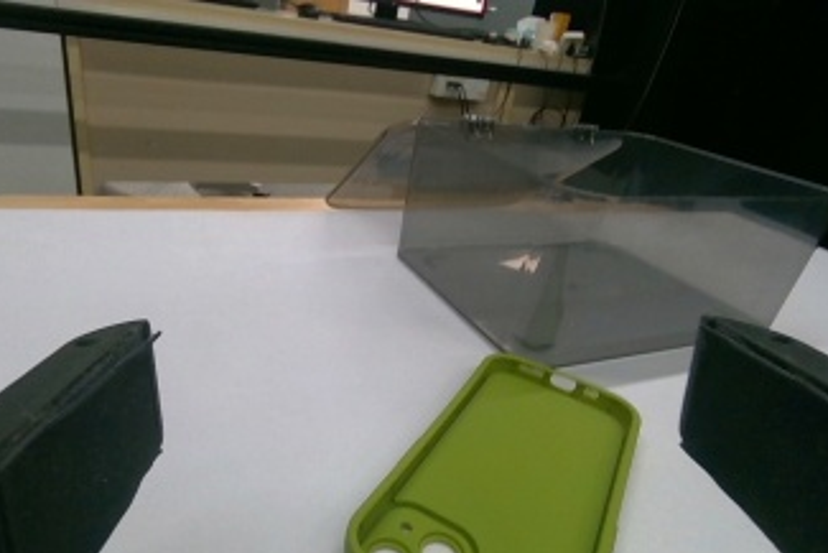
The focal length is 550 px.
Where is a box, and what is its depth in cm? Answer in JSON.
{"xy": [615, 248], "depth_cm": 27.2}
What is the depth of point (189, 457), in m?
0.21
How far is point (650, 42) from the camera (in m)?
1.35
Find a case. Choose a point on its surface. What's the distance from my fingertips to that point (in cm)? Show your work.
Where the fingertips would meet: pixel (410, 342), depth ≈ 11.4 cm
Case: pixel (503, 493), depth ≈ 21.5 cm
Forward = object depth − fingertip depth = 21.5 − 11.4 = 10.1 cm
Right of the fingertips ≈ 4.5 cm
Down from the fingertips ≈ 6.5 cm
Straight-line distance = √(forward² + right² + down²) = √(10.1² + 4.5² + 6.5²) = 12.8 cm
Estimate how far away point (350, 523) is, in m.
0.18
